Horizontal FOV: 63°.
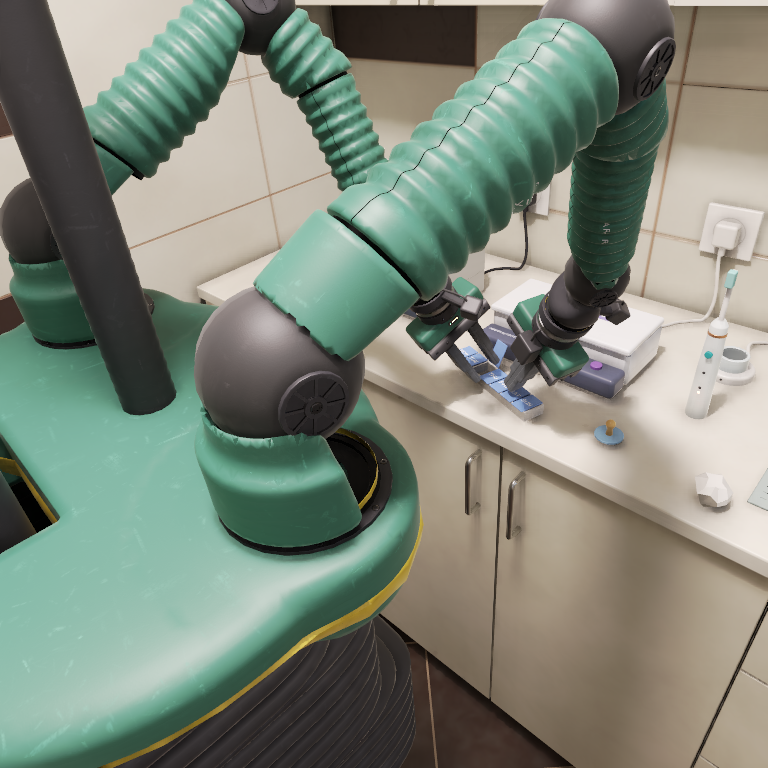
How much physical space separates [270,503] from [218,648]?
90mm

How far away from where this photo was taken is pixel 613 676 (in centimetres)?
102.3

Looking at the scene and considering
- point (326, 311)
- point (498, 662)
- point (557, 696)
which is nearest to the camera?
point (326, 311)

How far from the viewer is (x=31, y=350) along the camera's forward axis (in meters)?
0.667

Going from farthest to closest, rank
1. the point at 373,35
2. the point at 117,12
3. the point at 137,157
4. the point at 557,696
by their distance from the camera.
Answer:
the point at 373,35
the point at 557,696
the point at 117,12
the point at 137,157

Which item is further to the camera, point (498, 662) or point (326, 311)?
point (498, 662)

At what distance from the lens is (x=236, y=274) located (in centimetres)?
142.5

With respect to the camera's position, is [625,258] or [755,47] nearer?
[625,258]

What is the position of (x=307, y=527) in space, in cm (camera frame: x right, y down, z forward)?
(-4.9, 9.2, 40.3)

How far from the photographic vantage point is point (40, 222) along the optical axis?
60.1cm

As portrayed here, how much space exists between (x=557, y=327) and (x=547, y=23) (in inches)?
16.10

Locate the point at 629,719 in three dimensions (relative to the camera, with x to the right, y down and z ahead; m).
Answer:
(0.411, 0.562, 1.049)

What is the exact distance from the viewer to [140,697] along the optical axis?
1.160 ft

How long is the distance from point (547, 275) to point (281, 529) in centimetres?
104.2

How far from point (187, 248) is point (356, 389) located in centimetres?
108.3

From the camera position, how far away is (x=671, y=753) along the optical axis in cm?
101.4

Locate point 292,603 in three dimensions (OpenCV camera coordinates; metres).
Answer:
(-0.058, 0.140, 0.398)

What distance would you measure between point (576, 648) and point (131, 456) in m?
0.854

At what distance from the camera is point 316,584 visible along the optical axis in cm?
40.3

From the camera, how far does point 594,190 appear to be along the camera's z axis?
55.4 cm

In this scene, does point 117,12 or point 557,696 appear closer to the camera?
point 117,12

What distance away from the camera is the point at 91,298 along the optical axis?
0.491 metres

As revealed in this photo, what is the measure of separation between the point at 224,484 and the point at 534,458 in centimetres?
59.1
